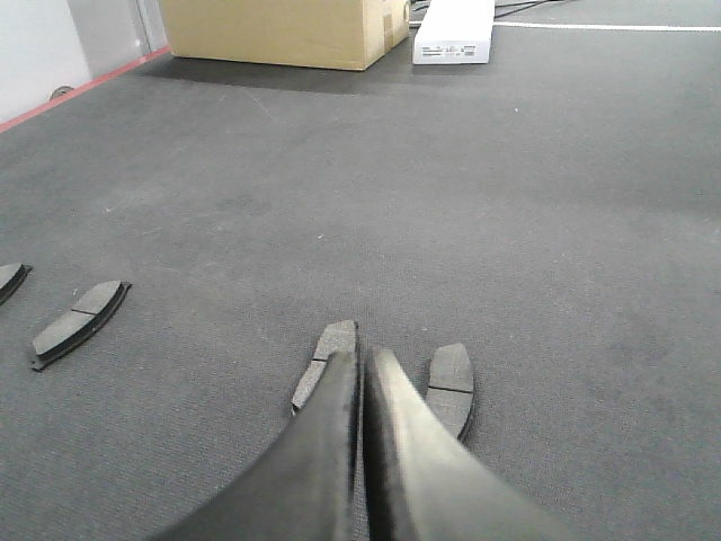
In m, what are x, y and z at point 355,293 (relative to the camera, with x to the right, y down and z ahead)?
(-0.004, 0.039, 0.520)

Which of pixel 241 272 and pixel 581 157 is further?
pixel 581 157

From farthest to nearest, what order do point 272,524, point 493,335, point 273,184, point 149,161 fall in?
point 149,161 → point 273,184 → point 493,335 → point 272,524

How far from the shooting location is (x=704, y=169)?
2.180ft

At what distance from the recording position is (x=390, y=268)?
54.6 centimetres

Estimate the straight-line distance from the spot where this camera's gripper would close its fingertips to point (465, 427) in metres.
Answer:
0.287

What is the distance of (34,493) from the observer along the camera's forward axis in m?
0.377

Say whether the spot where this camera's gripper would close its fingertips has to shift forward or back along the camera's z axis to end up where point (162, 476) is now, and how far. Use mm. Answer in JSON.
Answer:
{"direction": "forward", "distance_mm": 259}

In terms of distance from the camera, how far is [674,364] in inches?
16.74

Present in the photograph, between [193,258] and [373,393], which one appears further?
[193,258]

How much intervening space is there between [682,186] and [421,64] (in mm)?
559

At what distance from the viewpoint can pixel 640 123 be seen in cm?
78.2

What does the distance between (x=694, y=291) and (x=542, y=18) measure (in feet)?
3.170

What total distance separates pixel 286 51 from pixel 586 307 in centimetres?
81.4

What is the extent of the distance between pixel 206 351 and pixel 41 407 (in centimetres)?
12.9

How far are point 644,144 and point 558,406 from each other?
469 mm

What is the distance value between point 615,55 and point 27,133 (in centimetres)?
102.2

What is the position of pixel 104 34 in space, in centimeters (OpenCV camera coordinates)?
(-53.5, -45.6, 117.3)

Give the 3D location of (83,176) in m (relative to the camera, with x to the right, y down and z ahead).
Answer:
(-0.378, -0.104, 0.766)

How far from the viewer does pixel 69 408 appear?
1.421ft

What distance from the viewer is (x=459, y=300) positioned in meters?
0.501

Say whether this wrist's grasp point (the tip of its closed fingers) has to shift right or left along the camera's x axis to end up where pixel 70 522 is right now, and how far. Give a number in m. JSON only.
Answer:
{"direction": "left", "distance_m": 0.185}

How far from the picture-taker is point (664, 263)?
52.5 centimetres

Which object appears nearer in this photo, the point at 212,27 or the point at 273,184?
the point at 273,184

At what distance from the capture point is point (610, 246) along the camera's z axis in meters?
0.552

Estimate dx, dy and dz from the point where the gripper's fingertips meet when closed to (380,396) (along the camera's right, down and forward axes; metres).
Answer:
(0.003, -0.005, -0.024)

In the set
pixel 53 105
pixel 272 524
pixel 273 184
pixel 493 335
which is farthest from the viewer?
pixel 53 105
